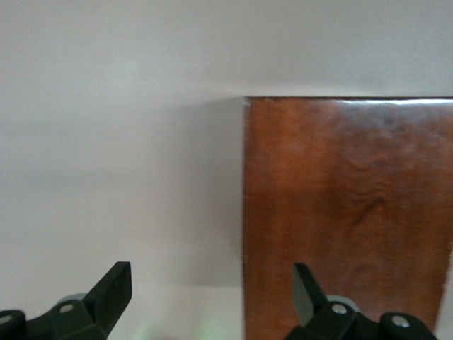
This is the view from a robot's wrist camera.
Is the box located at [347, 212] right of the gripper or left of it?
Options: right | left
right
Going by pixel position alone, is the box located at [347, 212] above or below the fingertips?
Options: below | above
above
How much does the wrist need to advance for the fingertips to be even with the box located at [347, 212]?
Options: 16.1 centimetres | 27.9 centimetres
16.1 centimetres
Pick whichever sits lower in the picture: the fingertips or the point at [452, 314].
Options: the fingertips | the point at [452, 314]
the point at [452, 314]
